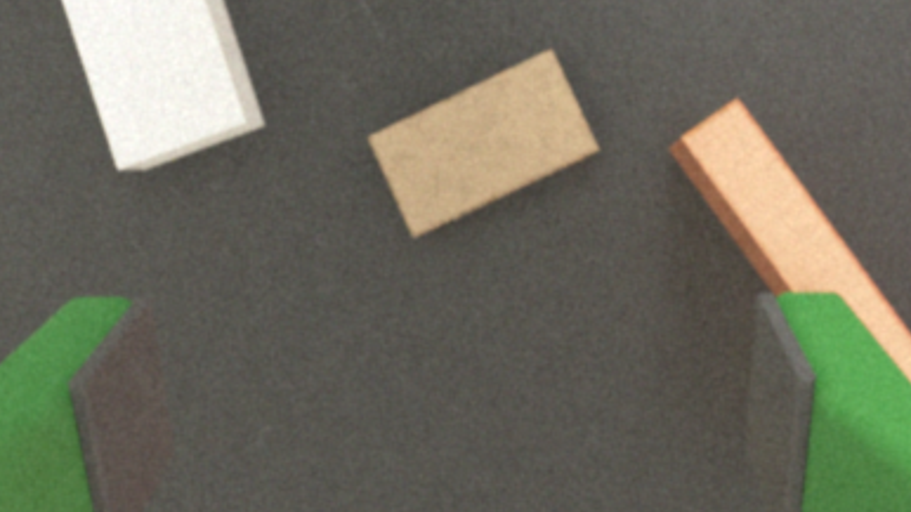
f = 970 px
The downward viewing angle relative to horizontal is 79°.
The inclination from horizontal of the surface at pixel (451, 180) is 0°.
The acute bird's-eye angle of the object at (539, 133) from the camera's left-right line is 25°.
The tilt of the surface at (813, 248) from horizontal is 0°.
